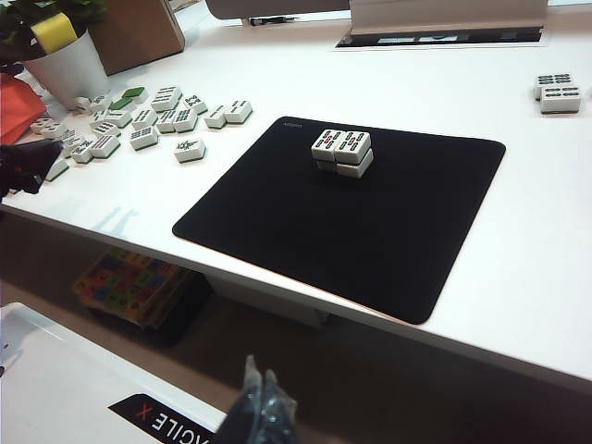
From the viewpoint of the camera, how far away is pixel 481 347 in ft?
1.197

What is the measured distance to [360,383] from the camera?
1.163 meters

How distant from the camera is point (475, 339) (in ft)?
1.218

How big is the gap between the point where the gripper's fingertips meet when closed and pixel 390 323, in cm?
32.7

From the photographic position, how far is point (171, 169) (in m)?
0.694

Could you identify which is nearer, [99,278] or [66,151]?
[66,151]

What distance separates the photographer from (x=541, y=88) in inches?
22.35

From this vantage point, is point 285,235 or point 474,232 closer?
point 474,232

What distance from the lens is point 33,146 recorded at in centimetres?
51.5

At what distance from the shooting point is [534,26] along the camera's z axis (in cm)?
73.3

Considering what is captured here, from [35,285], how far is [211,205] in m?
1.577

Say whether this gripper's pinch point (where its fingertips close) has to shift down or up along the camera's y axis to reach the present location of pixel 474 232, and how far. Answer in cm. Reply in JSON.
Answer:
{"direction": "up", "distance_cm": 2.4}

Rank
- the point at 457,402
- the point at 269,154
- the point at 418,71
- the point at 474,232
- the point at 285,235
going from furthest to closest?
the point at 457,402, the point at 418,71, the point at 269,154, the point at 285,235, the point at 474,232

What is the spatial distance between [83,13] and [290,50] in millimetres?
463

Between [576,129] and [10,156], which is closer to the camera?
[10,156]

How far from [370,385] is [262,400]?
1160mm

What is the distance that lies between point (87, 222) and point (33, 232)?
172.6 centimetres

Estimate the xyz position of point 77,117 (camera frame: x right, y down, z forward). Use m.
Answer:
(-0.502, -0.230, 0.948)

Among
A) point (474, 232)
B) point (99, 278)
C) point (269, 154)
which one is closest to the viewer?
point (474, 232)

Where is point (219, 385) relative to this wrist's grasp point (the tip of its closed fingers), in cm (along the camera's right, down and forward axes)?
(-23.5, 45.4, 116.3)

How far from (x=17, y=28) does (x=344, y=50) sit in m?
0.617

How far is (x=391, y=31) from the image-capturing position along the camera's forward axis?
0.863 m

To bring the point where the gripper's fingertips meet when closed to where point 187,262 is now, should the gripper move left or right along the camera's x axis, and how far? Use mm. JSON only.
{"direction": "left", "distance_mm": 138}

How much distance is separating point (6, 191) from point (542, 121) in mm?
665

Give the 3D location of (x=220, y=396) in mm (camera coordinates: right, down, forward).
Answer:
(-236, 514, 1235)

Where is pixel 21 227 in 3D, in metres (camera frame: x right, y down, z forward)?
(-1.412, 0.032, 2.133)

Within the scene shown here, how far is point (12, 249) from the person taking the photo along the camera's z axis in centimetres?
201.6
